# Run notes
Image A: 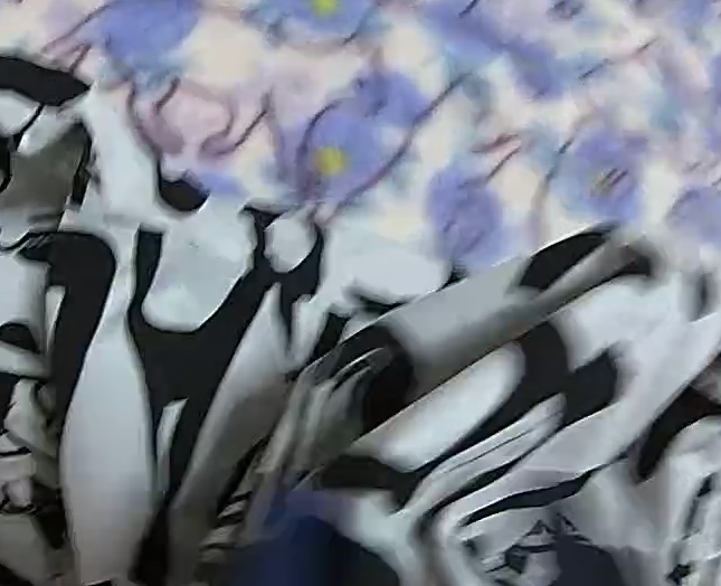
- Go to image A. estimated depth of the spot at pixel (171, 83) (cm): 25
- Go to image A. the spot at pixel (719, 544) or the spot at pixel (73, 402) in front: spot at pixel (73, 402)
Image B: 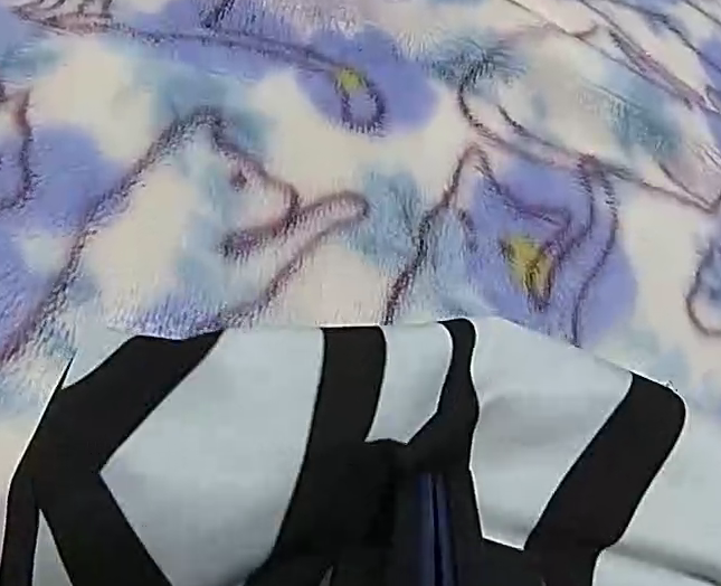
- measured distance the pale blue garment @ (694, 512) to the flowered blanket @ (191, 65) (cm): 16
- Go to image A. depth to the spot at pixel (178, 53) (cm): 25
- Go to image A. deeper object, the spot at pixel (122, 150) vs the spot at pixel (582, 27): spot at pixel (582, 27)
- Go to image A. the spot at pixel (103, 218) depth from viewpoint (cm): 18
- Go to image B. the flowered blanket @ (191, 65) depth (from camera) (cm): 17
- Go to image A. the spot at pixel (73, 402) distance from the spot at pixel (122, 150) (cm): 7
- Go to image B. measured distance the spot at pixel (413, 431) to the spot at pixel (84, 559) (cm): 6
